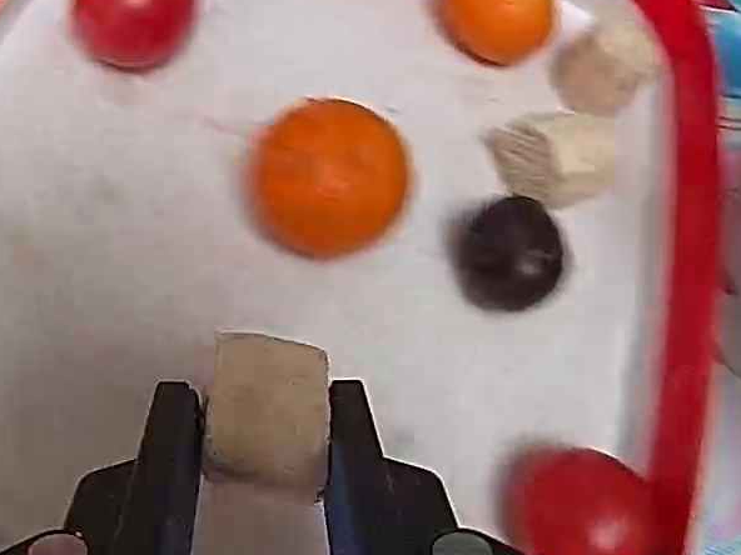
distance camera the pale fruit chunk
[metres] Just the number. 0.110
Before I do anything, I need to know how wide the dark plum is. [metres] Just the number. 0.028
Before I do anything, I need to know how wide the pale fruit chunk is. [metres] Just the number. 0.018
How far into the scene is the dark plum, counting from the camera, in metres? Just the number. 0.172
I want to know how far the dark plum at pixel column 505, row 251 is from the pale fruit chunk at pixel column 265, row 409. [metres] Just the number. 0.086
